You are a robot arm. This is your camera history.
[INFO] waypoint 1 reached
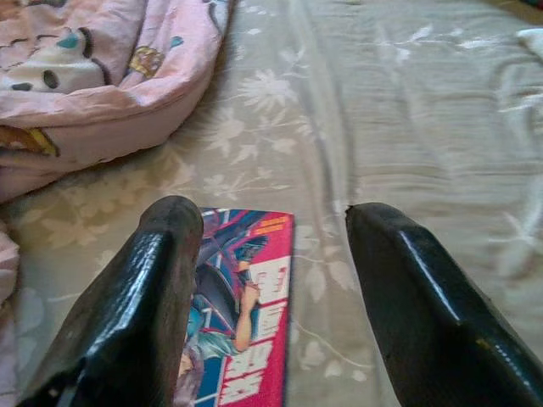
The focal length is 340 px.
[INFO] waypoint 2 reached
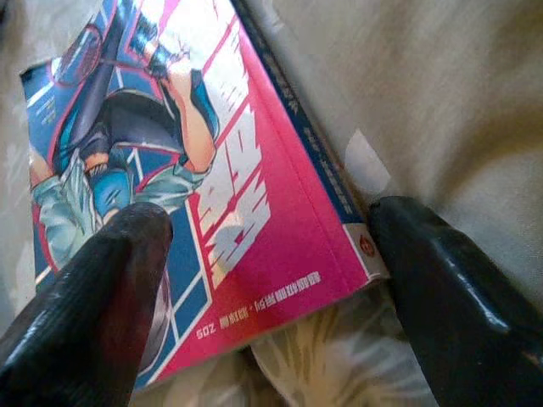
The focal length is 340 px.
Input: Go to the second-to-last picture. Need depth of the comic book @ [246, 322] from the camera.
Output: 305 millimetres
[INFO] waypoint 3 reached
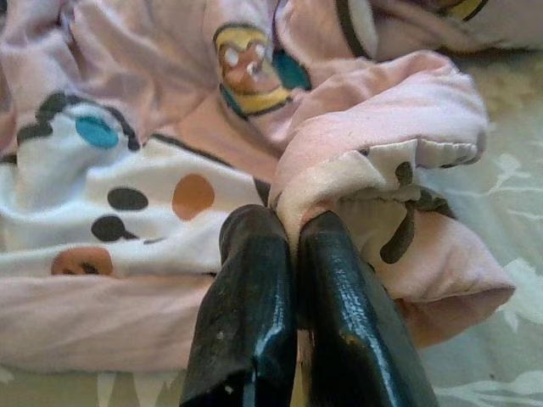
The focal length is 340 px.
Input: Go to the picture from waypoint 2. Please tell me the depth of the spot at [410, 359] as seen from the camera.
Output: 87 millimetres
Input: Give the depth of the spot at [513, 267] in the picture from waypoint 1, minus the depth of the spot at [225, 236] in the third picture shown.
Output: 256 millimetres
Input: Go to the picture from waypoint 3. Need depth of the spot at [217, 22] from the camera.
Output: 224 millimetres
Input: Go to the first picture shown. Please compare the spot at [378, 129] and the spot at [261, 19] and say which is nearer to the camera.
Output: the spot at [378, 129]
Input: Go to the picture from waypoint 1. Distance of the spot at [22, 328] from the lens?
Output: 302 millimetres
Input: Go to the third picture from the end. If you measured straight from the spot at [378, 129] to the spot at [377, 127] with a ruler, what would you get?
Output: 3 millimetres
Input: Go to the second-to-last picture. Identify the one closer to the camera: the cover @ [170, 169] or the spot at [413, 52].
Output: the spot at [413, 52]
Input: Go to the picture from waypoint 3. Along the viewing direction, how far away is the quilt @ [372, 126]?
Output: 116 millimetres
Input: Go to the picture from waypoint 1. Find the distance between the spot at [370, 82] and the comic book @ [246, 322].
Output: 403 millimetres
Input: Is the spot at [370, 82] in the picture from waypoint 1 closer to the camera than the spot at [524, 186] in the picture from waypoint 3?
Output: no
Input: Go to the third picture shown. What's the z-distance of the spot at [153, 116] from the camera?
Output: 238 millimetres
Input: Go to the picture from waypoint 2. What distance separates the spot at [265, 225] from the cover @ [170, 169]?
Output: 54 millimetres
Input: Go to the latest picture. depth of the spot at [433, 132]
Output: 119 millimetres
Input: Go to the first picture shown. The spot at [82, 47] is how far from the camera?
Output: 436 millimetres
